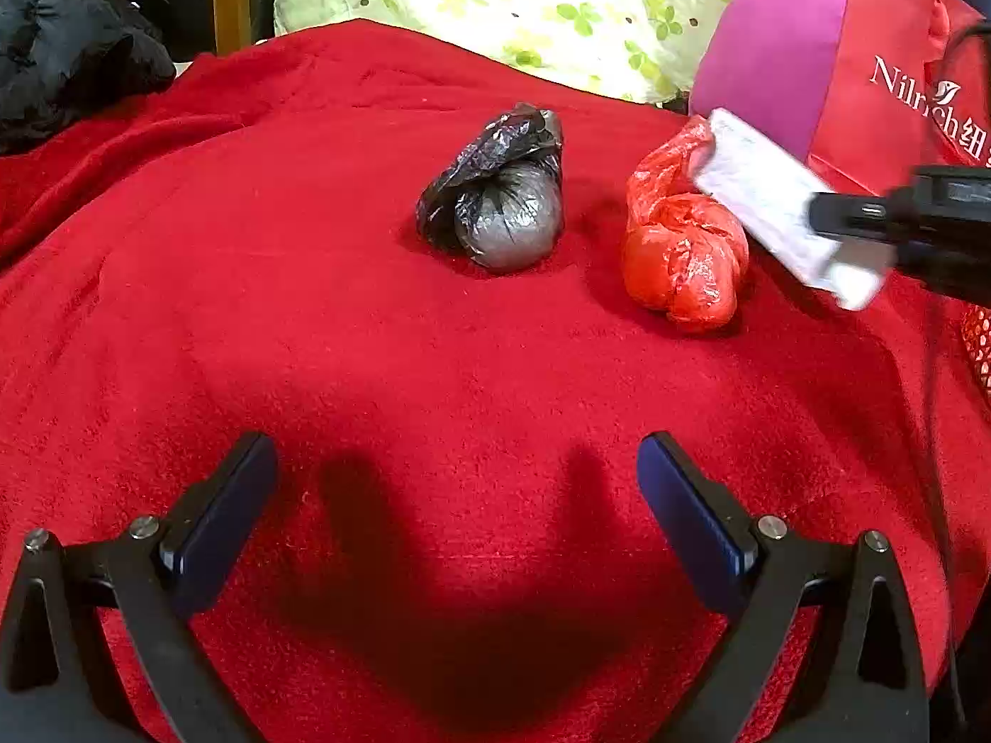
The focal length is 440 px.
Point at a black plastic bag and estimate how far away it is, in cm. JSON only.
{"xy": [492, 207], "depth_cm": 19.9}
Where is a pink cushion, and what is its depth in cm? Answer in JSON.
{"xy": [768, 63], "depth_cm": 42.2}
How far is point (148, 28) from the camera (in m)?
0.52
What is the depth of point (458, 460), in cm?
12.6
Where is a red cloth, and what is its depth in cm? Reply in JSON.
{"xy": [208, 261], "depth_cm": 20.1}
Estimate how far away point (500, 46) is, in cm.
70.4
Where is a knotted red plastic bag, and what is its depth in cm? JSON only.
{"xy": [685, 255], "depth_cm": 16.6}
